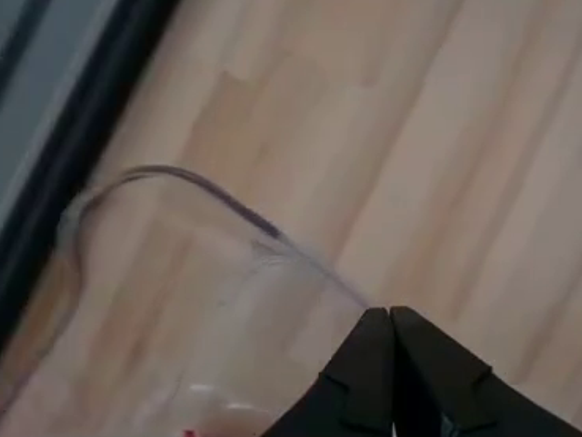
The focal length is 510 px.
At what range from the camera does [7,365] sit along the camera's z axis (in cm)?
27.2

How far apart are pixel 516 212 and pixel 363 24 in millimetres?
110

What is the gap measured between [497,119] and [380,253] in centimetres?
7.6

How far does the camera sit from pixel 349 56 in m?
0.237

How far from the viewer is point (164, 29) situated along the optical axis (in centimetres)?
26.8

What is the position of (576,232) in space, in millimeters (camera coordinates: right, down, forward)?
(116, 6, 197)

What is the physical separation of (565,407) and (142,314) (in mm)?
192

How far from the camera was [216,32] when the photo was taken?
260mm

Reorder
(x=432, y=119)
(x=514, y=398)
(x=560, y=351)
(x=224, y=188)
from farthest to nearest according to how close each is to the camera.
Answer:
(x=224, y=188) > (x=432, y=119) > (x=560, y=351) > (x=514, y=398)

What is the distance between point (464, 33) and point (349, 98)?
0.189 ft

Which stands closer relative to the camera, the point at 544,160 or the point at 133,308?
the point at 544,160

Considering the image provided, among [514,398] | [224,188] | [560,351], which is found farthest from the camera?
[224,188]

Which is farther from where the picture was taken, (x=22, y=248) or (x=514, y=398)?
(x=22, y=248)

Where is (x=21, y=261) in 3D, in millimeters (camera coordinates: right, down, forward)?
(-132, 21, 262)

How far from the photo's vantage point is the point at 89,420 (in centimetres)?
25.3

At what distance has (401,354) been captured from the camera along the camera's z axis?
0.081 meters

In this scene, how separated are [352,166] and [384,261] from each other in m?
0.045

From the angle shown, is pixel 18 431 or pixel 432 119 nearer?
pixel 432 119

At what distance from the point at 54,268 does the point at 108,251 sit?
3.2cm

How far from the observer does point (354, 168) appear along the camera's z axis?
0.230m

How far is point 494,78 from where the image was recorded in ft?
0.709

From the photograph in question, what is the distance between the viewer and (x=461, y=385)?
0.221 ft

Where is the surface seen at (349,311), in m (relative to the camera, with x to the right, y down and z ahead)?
(0.026, 0.041, 0.221)
